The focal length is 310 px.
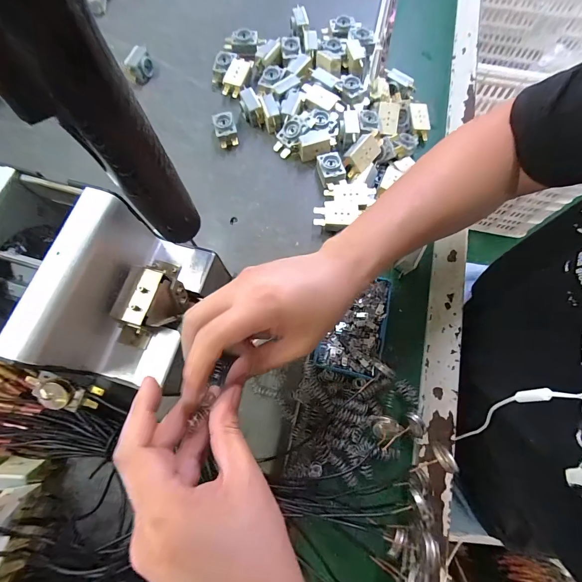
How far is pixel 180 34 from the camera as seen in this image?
0.476 metres

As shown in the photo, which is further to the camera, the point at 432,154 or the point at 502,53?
the point at 502,53

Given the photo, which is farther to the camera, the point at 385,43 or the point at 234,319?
the point at 385,43

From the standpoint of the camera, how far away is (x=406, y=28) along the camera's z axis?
20.49 inches

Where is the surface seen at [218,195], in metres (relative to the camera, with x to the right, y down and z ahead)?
(-0.091, -0.119, 0.388)

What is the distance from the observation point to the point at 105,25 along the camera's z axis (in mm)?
474

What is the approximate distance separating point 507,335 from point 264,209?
0.292 m

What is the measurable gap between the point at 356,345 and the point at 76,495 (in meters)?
0.303

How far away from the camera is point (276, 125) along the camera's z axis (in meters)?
0.399

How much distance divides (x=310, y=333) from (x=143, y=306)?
0.425 ft

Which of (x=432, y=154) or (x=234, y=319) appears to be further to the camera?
(x=432, y=154)

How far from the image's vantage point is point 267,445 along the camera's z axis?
0.290 meters

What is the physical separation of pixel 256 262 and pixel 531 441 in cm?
30.1

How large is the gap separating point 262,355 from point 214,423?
0.053 m

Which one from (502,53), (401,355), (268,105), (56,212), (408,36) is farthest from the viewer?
(502,53)

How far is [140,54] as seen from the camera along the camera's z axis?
42.9cm

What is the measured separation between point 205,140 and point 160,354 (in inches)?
11.68

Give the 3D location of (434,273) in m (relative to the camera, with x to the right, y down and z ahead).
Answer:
(0.176, -0.022, 0.381)

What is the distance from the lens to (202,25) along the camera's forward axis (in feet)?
1.567

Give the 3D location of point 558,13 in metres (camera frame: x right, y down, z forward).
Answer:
(0.698, -0.723, 0.813)

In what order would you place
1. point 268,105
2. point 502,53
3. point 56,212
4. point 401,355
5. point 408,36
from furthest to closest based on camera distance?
point 502,53 > point 408,36 > point 268,105 > point 401,355 > point 56,212

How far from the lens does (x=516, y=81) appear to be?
0.671 m

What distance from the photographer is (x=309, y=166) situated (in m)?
0.396
